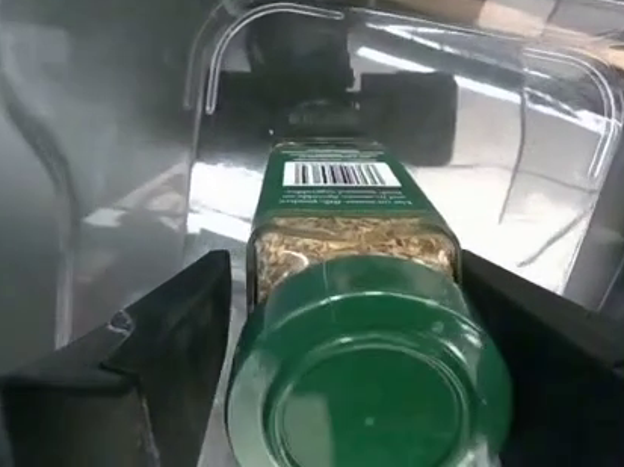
Is the straight-line distance from the robot's fingertips to the lid at (372,377) at most 24 mm? (yes/no)
no

What vertical direction in the picture is the lid at (372,377) from the green-lidded spice jar at (351,286), up or down?
down

